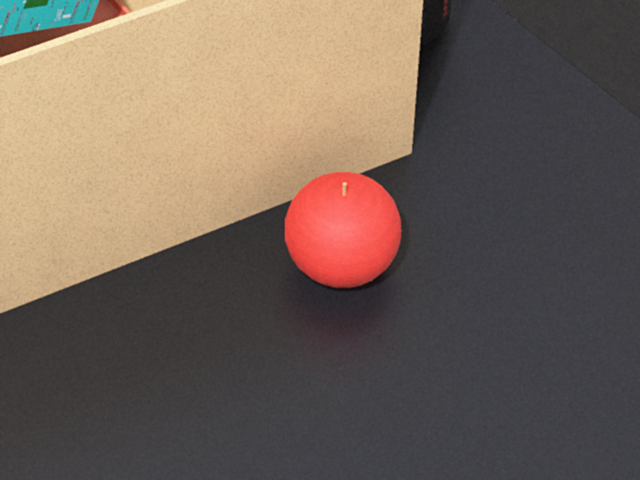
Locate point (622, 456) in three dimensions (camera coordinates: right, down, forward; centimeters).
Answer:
(19.0, 13.6, 126.8)

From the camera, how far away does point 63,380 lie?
1.30m

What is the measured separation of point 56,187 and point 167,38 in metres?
0.12

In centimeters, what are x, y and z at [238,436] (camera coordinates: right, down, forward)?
(-5.1, 12.4, 127.3)

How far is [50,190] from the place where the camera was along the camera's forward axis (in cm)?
127.1

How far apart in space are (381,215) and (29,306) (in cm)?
24.2

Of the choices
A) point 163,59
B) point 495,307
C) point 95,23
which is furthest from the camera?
point 95,23

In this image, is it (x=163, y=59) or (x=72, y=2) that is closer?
(x=163, y=59)

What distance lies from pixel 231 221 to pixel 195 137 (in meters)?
0.10

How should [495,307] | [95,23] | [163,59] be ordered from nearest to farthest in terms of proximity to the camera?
[163,59]
[495,307]
[95,23]

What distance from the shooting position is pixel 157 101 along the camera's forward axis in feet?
4.14

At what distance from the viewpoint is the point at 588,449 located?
4.169ft

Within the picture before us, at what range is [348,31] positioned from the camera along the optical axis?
1.30 meters

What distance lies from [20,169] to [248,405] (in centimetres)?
20.9

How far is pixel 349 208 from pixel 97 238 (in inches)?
6.63

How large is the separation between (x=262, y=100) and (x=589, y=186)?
25.4cm

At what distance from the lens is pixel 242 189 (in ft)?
4.48

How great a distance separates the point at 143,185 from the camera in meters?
1.31

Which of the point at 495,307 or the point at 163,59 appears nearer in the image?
the point at 163,59

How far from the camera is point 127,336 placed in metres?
1.32

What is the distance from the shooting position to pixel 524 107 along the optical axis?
146.1 cm

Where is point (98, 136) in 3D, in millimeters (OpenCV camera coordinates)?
(-138, -65, 1257)
